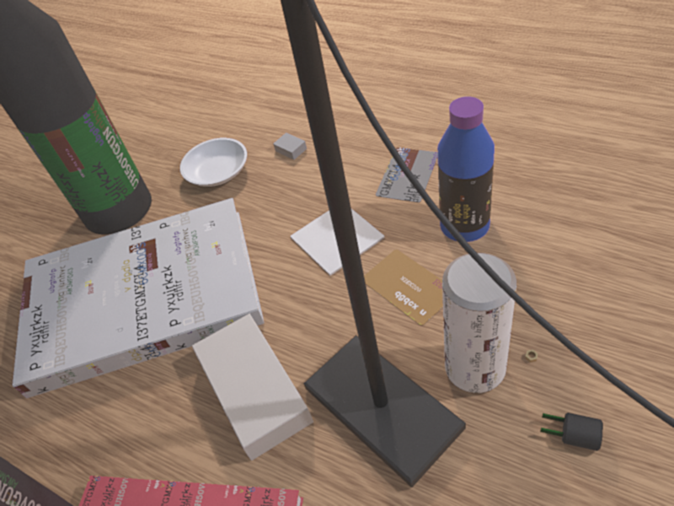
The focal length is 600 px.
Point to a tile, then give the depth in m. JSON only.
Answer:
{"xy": [324, 241], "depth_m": 0.663}

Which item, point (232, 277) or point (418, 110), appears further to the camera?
point (418, 110)

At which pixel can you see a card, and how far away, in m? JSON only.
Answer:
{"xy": [407, 286], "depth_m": 0.610}

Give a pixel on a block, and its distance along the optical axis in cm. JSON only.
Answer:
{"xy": [290, 146], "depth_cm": 76.2}

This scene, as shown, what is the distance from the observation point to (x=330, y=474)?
19.71 inches

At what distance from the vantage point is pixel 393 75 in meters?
0.85

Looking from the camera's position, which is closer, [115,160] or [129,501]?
[129,501]

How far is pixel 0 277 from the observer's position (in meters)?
0.71

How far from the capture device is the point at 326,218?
2.248 ft

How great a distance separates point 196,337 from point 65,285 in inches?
6.68

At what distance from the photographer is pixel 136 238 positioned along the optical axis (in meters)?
0.68

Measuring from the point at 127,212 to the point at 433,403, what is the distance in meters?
0.42

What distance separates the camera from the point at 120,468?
53.2cm

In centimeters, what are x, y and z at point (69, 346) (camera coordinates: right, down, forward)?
(-26.4, 9.2, 59.6)

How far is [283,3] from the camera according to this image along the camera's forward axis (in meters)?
0.24

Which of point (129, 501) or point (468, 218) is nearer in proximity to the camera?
point (129, 501)

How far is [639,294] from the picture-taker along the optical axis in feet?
1.85

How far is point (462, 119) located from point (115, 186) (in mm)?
396

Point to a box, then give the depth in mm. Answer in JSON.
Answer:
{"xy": [252, 386], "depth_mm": 533}

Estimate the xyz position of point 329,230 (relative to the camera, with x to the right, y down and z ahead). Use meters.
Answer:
(-0.008, -0.025, 0.673)

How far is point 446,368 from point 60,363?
1.208 ft
